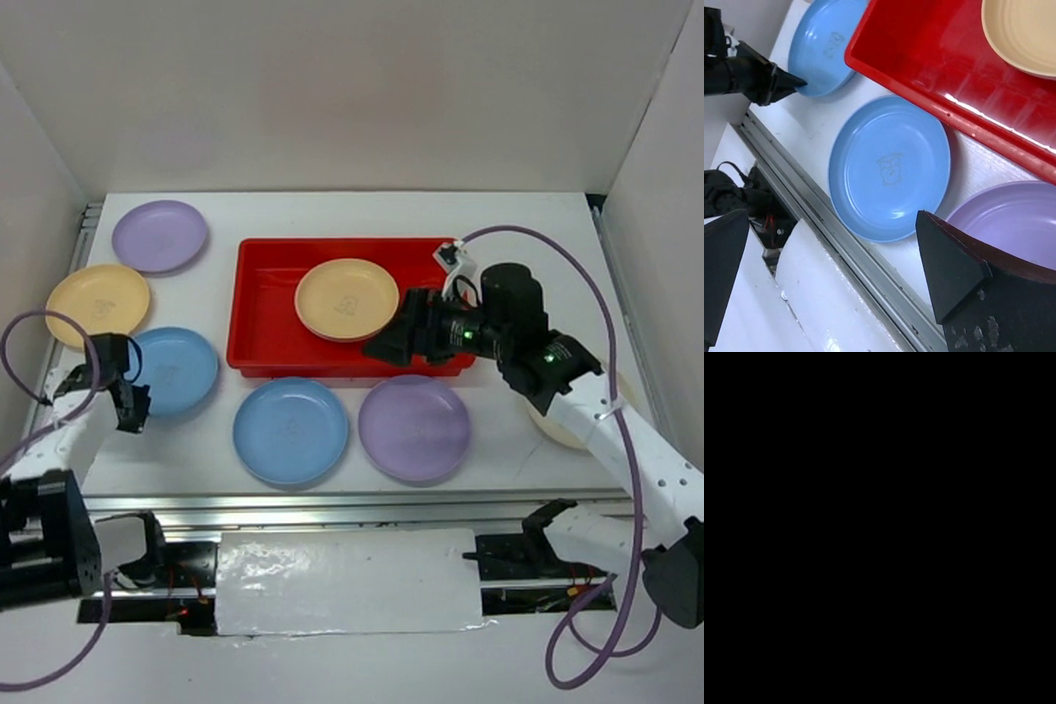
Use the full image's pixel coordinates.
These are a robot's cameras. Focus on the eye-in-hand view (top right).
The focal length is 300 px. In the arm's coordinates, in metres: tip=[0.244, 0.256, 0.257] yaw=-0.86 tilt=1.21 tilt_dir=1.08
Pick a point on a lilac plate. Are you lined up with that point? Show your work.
Lilac plate: pixel (1023, 226)
Going straight down, the gripper lands at: (990, 226)
Gap right in the picture ~ 0.033 m
Gap up in the picture ~ 0.000 m
Picture right, in the arm's axes = (cos(yaw), sin(yaw)) = (cos(-0.86), sin(-0.86)) = (0.652, -0.758)
Picture up, in the arm's axes = (-sin(yaw), cos(yaw)) = (0.758, 0.652)
Move = gap right * picture right + gap up * picture up = 0.033 * (0.652, -0.758) + 0.000 * (0.758, 0.652) = (0.022, -0.025) m
Goal = tip + move = (0.244, 0.256) + (0.022, -0.025) = (0.266, 0.231) m
Length of the move = sqrt(0.022**2 + (-0.025)**2) = 0.033 m
Lined up (within 0.02 m)? 0.033 >= 0.02, so no
